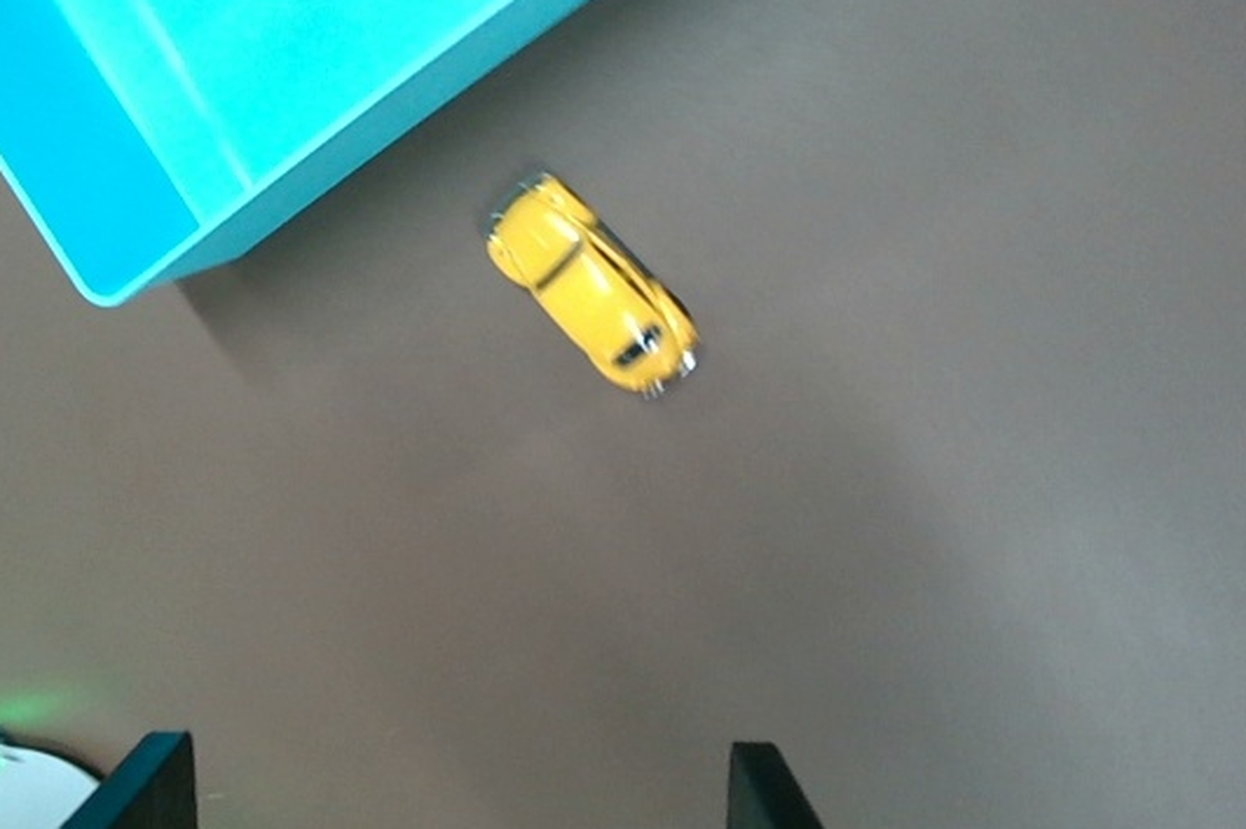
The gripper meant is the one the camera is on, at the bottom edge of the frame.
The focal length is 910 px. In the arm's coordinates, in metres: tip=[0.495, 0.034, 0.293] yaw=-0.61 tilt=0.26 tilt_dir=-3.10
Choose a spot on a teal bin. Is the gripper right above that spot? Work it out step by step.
Teal bin: pixel (172, 52)
Going straight down, the gripper lands at: (626, 427)
Error right in the image: about -0.224 m
Error up in the image: about 0.184 m
Image right, in the arm's axes = (cos(yaw), sin(yaw)) = (cos(-0.61), sin(-0.61)) = (0.820, -0.573)
Image up, in the arm's axes = (-sin(yaw), cos(yaw)) = (0.573, 0.820)
Move = error right * image right + error up * image up = -0.224 * (0.820, -0.573) + 0.184 * (0.573, 0.820) = (-0.078, 0.279) m
Goal = tip + move = (0.495, 0.034) + (-0.078, 0.279) = (0.417, 0.313) m
Length of the move = sqrt((-0.078)^2 + 0.279^2) = 0.290 m
Lined up (within 0.02 m)? 0.290 >= 0.02, so no
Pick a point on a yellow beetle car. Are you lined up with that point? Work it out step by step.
Yellow beetle car: pixel (551, 244)
Going straight down, the gripper lands at: (626, 427)
Error right in the image: about -0.032 m
Error up in the image: about 0.089 m
Image right, in the arm's axes = (cos(yaw), sin(yaw)) = (cos(-0.61), sin(-0.61)) = (0.820, -0.573)
Image up, in the arm's axes = (-sin(yaw), cos(yaw)) = (0.573, 0.820)
Move = error right * image right + error up * image up = -0.032 * (0.820, -0.573) + 0.089 * (0.573, 0.820) = (0.025, 0.091) m
Goal = tip + move = (0.495, 0.034) + (0.025, 0.091) = (0.520, 0.125) m
Length of the move = sqrt(0.025^2 + 0.091^2) = 0.094 m
Lined up (within 0.02 m)? 0.094 >= 0.02, so no
